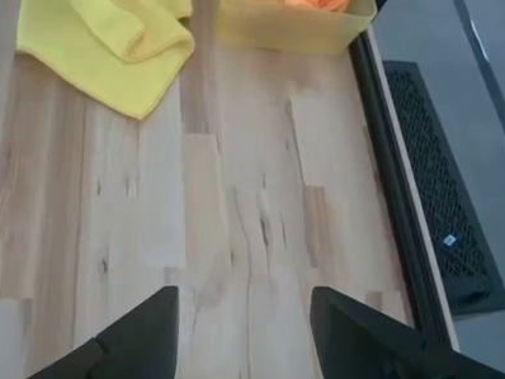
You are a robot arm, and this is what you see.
The separation between the fingertips and the yellow towel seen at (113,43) measures 42.4 centimetres.
